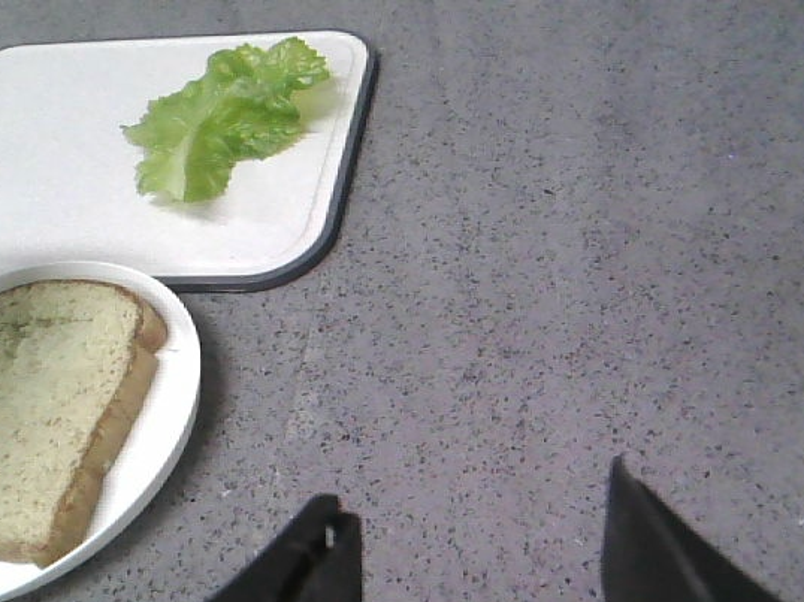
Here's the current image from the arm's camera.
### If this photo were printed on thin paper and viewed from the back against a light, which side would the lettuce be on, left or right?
Right.

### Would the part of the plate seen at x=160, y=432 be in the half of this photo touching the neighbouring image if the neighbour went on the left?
Yes.

